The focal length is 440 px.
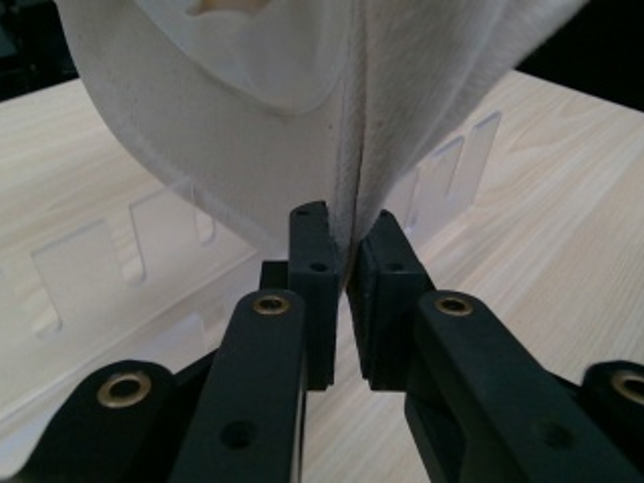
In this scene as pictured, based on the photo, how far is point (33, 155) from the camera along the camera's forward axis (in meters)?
0.304

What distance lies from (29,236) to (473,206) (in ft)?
0.894

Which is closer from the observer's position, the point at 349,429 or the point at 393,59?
the point at 393,59

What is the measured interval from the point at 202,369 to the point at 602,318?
8.96 inches

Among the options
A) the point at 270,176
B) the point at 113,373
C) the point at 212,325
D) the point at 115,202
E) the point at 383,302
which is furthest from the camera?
the point at 115,202

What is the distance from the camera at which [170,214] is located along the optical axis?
0.189 metres

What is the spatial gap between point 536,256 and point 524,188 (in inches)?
2.61

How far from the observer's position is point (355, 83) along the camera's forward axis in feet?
0.293

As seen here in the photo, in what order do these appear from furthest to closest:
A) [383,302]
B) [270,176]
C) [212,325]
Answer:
1. [212,325]
2. [270,176]
3. [383,302]

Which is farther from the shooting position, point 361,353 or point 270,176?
point 270,176

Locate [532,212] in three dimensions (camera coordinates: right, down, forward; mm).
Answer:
(135, -19, 285)

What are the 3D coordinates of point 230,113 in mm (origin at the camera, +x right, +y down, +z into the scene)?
(-37, -51, 174)

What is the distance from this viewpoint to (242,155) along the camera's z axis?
0.177m

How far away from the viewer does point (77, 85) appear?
1.258ft

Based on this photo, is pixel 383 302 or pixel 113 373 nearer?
pixel 113 373

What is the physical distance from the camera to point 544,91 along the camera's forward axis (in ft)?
1.349

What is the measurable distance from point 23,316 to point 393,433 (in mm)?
160

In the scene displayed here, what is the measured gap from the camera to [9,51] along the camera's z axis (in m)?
1.295

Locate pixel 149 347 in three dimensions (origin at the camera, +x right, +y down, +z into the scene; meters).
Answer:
(-0.081, 0.049, 0.201)

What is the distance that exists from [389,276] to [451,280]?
16.8 centimetres

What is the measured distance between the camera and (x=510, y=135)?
1.153 ft

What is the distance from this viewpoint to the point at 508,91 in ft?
1.340
